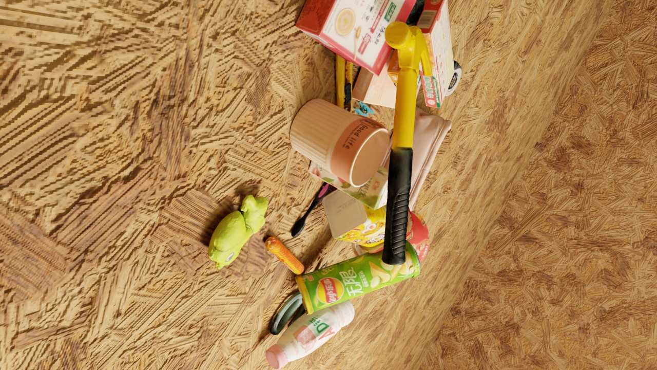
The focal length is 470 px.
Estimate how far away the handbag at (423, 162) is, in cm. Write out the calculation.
Opposite edges: (420, 108), (411, 211)
True span parallel to the image plane ≈ 21.0 cm
Span in pixels = √((420 - 411)² + (211 - 108)²) = 103 px
Distance = focal length · true span / span in pixels = 470 · 21.0 / 103 = 95.8 cm
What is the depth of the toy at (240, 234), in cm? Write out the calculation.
Opposite edges: (265, 197), (212, 260)
True span parallel to the image plane ≈ 10.6 cm
Span in pixels = √((265 - 212)² + (260 - 197)²) = 82 px
Distance = focal length · true span / span in pixels = 470 · 10.6 / 82 = 60.8 cm
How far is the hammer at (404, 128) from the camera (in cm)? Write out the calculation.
Opposite edges: (406, 24), (403, 263)
True span parallel to the image plane ≈ 30.6 cm
Span in pixels = √((406 - 403)² + (263 - 24)²) = 239 px
Distance = focal length · true span / span in pixels = 470 · 30.6 / 239 = 60.2 cm
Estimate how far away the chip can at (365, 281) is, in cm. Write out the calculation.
Opposite edges: (301, 296), (418, 258)
True span parallel to the image plane ≈ 22.0 cm
Span in pixels = √((418 - 301)² + (296 - 258)²) = 123 px
Distance = focal length · true span / span in pixels = 470 · 22.0 / 123 = 84.1 cm
